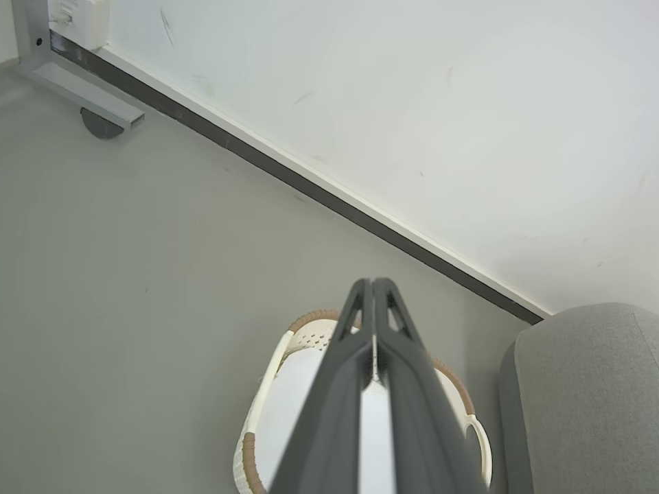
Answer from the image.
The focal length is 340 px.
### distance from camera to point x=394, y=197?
75.5cm

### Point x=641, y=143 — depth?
54.1cm

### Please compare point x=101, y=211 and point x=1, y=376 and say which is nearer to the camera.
point x=1, y=376

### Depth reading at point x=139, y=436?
40.8cm

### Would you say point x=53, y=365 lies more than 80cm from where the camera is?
no

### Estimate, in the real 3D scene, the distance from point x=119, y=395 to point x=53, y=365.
8.3cm

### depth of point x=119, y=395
42.6cm

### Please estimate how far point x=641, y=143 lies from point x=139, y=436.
90.6cm

